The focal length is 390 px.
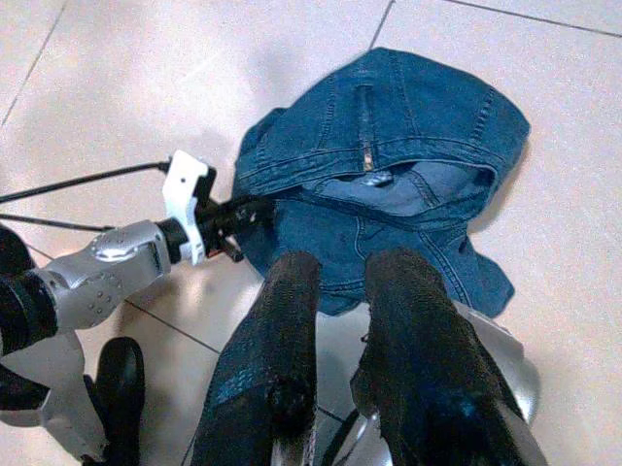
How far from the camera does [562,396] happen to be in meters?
0.445

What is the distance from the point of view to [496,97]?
44.2 centimetres

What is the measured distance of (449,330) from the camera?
64mm

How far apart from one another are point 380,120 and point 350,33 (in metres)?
0.171

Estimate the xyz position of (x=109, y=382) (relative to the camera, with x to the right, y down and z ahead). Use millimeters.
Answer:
(-275, 207, 527)

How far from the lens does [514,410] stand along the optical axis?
2.46 inches

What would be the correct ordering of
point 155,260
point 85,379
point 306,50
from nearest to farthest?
point 155,260
point 85,379
point 306,50

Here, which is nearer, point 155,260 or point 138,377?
point 155,260

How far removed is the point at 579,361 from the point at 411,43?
456mm

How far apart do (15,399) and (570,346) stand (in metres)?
0.592

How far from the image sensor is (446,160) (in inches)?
16.72

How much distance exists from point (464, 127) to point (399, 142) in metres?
0.074

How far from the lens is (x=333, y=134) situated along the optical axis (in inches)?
19.29

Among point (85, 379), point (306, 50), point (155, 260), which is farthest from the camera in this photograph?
point (306, 50)

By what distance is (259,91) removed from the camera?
0.578 m

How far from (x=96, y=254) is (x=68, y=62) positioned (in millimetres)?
496

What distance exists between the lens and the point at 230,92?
588 millimetres

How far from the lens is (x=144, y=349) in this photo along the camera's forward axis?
544 millimetres

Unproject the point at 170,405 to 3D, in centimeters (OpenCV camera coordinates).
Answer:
(-19.3, 23.7, 52.8)

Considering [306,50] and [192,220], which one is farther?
[306,50]

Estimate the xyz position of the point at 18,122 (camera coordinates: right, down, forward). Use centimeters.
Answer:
(-50.0, -18.1, 66.2)

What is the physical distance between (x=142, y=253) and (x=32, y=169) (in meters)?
0.414

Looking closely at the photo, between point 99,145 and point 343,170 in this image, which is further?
point 99,145
